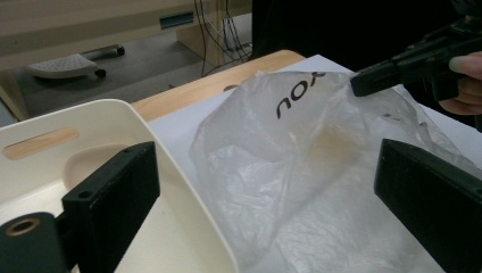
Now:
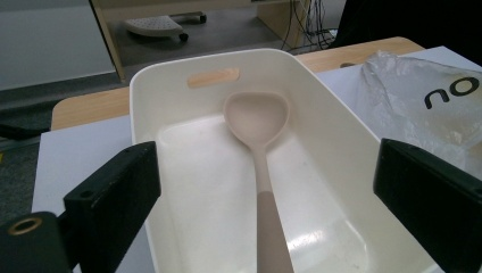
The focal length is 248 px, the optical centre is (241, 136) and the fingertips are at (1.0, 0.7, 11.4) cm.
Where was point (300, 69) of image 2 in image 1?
[136, 117]
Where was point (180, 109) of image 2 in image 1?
[10, 184]
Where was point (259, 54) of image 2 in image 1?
[94, 106]
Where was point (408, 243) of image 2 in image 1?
out of view
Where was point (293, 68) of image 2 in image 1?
[131, 116]
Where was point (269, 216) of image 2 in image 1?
out of view
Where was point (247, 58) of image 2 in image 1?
[81, 113]
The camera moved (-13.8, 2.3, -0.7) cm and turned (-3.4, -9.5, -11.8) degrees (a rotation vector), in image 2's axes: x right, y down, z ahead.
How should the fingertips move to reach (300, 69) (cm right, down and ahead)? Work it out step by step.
Same point in image 1: (136, 117)
Lens distortion: small
Without the rotation = (136, 117) rotated by (3.4, 9.5, 11.8) degrees = (188, 87)
Parallax in x = 188 - 300 = -112 px
Pixels from centre = 188 - 241 = -53 px
Depth = (focal length * move right - pixels from centre * move ahead) / parallax = (248 * (-13.8) - (-53) * (-0.7)) / (-112) = (-3422.4 - 37.1) / (-112) = -3459.5 / (-112) = 30.9 cm
Right of the camera = (x - centre x) * depth / focal length = (300 - 241) * 30.9 / 248 = 7.4 cm
Down from the camera = (y - centre y) * depth / focal length = (69 - 136) * 30.9 / 248 = -8.3 cm
Offset = (right, down, depth) - fingertips = (7.4, -8.3, 30.9) - (1.0, 0.7, 11.4) = (6.4, -9.0, 19.5) cm
Would closing now pinch that exact spot? no
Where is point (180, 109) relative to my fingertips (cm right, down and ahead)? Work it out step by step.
Same point in image 1: (10, 184)
Lens distortion: small
Without the rotation = (10, 184) rotated by (3.4, 9.5, 11.8) degrees = (75, 126)
Parallax in x = 75 - 180 = -105 px
Pixels from centre = 75 - 241 = -166 px
Depth = (focal length * move right - pixels from centre * move ahead) / parallax = (248 * (-13.8) - (-166) * (-0.7)) / (-105) = (-3422.4 - 116.2) / (-105) = -3538.6 / (-105) = 33.7 cm
Right of the camera = (x - centre x) * depth / focal length = (180 - 241) * 33.7 / 248 = -8.3 cm
Down from the camera = (y - centre y) * depth / focal length = (109 - 136) * 33.7 / 248 = -3.7 cm
Offset = (right, down, depth) - fingertips = (-8.3, -3.7, 33.7) - (1.0, 0.7, 11.4) = (-9.3, -4.4, 22.3) cm
Would closing now pinch that exact spot? no
